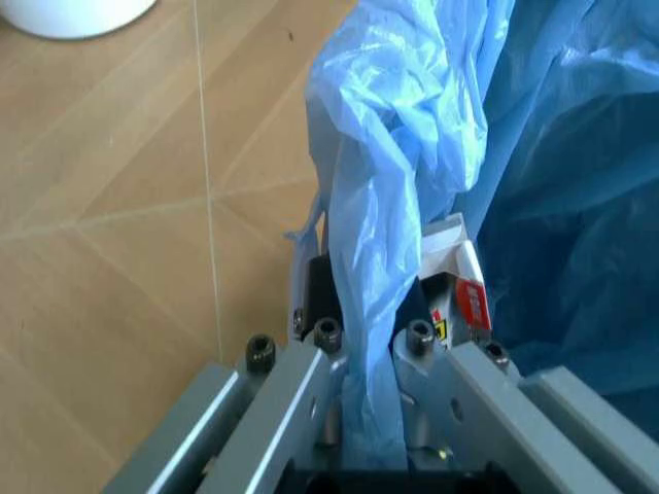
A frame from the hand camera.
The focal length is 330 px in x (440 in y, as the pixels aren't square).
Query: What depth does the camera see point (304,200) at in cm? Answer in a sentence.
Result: The camera is separated from point (304,200) by 51.8 centimeters.
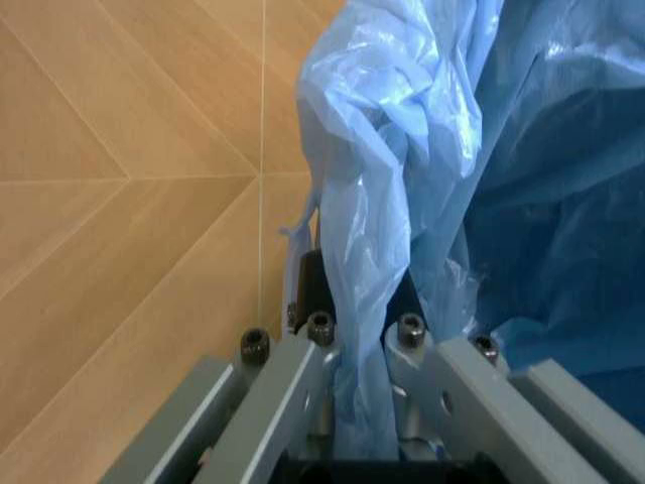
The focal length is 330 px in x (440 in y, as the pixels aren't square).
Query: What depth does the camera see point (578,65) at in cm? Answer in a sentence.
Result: The camera is separated from point (578,65) by 13.9 centimeters.
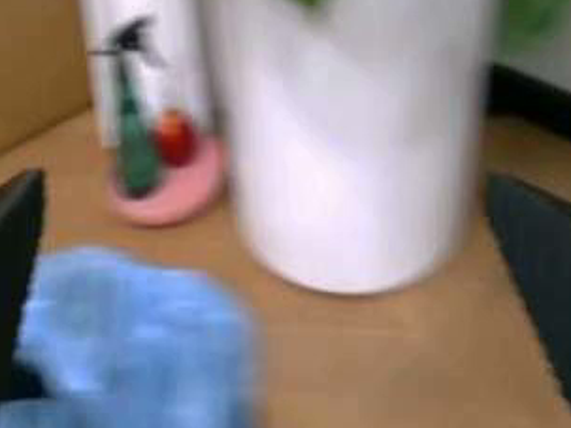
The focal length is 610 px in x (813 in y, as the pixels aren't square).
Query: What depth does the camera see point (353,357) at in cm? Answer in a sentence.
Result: The camera is separated from point (353,357) by 78.8 centimeters.
